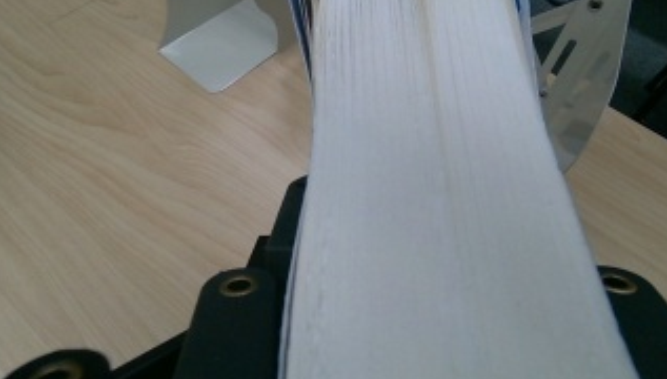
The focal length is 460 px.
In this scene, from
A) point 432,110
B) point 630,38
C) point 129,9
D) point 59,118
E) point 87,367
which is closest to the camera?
point 87,367

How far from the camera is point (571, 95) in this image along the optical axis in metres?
0.351

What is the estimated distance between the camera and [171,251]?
1.185ft

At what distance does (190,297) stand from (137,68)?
24.1cm

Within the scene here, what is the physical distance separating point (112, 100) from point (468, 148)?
1.397 feet

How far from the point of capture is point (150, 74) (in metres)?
0.449

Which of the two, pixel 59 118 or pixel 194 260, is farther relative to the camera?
pixel 59 118

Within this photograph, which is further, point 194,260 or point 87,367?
point 194,260

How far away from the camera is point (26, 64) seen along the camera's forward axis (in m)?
0.449

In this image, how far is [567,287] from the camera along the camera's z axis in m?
0.065

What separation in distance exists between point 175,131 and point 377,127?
0.366m

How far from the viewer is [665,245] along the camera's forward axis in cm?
37.9

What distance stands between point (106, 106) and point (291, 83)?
0.561ft

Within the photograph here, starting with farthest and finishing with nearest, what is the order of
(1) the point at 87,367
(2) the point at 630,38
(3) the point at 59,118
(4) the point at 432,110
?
(2) the point at 630,38, (3) the point at 59,118, (4) the point at 432,110, (1) the point at 87,367

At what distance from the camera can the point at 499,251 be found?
0.069 meters

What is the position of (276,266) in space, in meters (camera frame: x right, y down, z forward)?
(-0.010, 0.013, 0.079)

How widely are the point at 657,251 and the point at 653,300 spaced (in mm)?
386

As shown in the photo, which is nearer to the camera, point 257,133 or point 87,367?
point 87,367

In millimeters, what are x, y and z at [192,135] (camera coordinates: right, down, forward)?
(-126, -48, 416)

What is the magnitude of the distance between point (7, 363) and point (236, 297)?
0.335 metres

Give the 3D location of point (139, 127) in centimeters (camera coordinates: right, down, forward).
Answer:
(-17.3, -5.6, 41.8)

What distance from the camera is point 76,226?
36.9cm

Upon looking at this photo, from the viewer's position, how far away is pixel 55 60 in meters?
0.453
